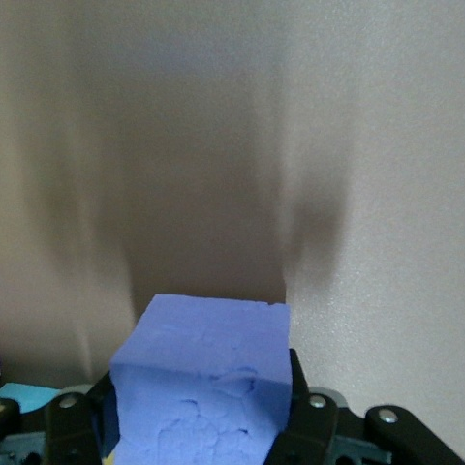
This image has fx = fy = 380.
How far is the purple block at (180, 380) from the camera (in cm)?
12.1
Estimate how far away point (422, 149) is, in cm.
15.2
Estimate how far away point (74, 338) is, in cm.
19.1
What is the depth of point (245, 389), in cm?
11.6
